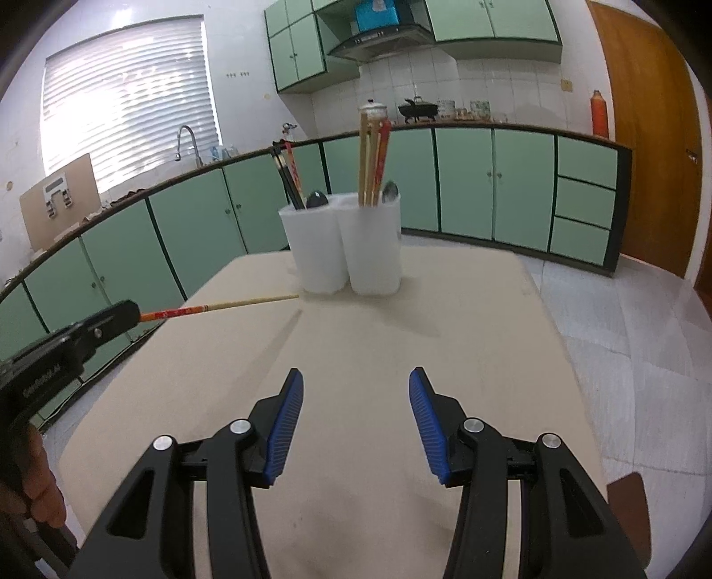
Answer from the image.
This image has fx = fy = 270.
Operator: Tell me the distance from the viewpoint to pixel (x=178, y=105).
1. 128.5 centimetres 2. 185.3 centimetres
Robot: 1. 128.5 centimetres
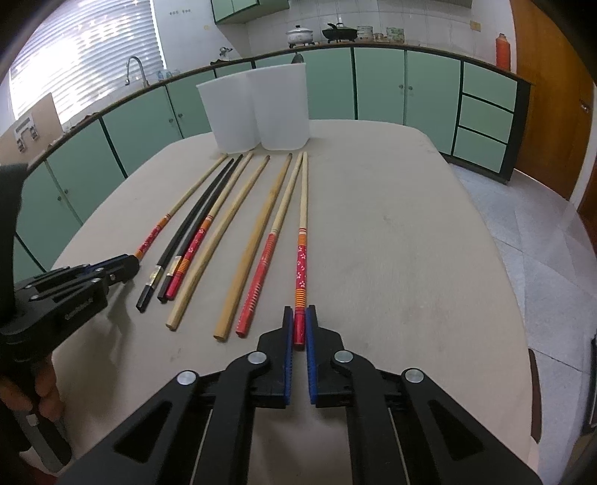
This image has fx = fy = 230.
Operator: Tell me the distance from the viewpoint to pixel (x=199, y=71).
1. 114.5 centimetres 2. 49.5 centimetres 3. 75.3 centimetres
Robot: 1. 114.5 centimetres
